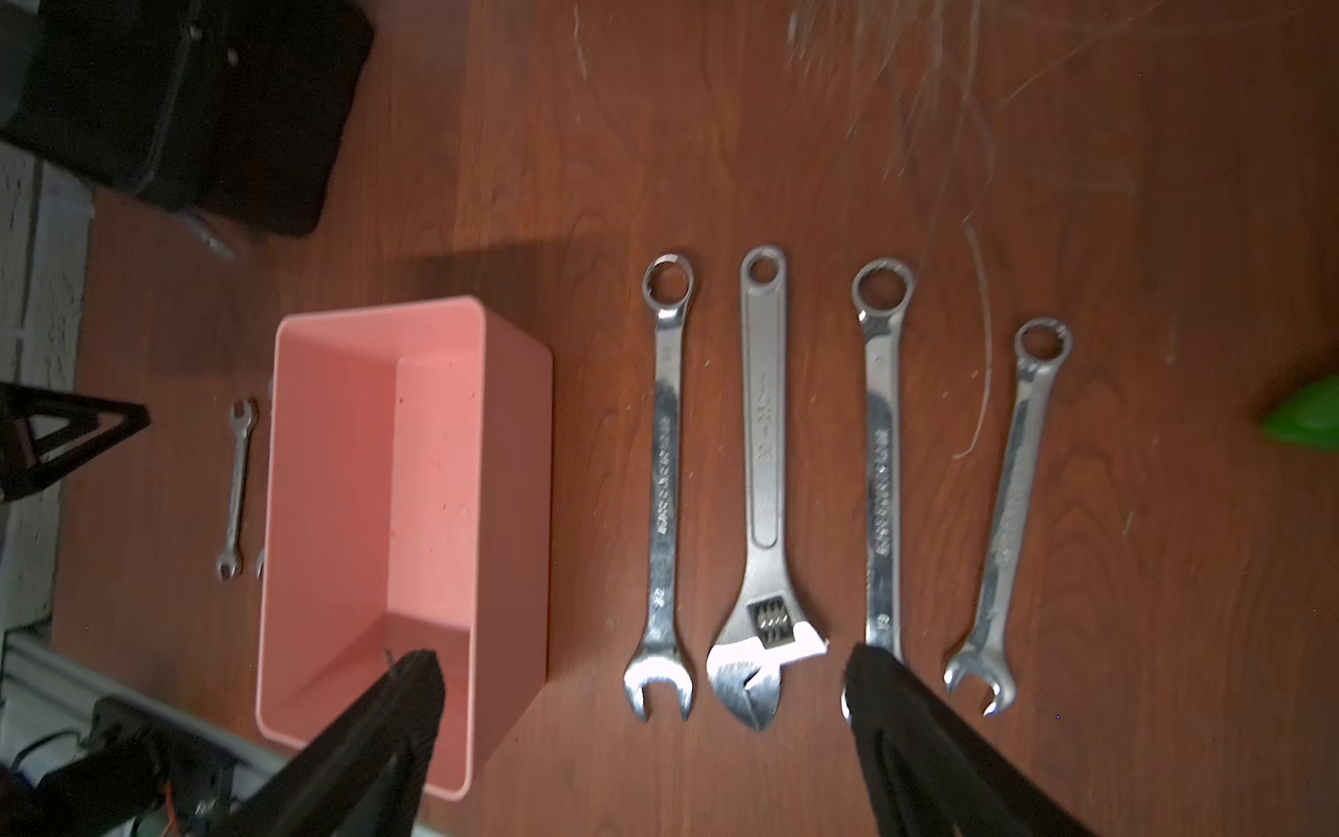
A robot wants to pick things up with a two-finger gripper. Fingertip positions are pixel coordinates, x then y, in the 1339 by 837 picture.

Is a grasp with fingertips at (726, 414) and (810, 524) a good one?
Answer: No

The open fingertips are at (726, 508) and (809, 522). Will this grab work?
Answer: Yes

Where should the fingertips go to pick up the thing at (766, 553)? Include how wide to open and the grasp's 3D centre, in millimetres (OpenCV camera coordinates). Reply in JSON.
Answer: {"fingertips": [[728, 481], [808, 492]], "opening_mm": 45, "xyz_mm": [63, 38, 266]}

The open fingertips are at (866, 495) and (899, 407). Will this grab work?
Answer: No

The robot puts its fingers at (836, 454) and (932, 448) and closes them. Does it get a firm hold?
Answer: Yes

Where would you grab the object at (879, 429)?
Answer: [[845, 441], [923, 445]]

